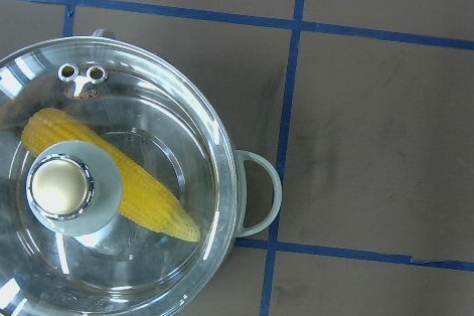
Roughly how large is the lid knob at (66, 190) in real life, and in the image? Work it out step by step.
Actual size ≈ 4.1 cm
Endpoints: (39, 163), (84, 208)
Size in pixels = √((84 − 39)² + (208 − 163)²) = 64 px
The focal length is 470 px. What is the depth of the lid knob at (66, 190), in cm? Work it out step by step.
Distance = focal length × actual size ÷ size in pixels = 470 × 4.1 ÷ 64 = 30.1 cm
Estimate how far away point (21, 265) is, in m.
0.412
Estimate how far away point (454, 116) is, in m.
0.503
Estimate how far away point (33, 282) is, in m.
0.410
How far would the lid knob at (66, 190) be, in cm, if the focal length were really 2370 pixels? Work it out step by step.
Distance = focal length × actual size ÷ size in pixels = 2370 × 4.1 ÷ 64 = 151.8 cm
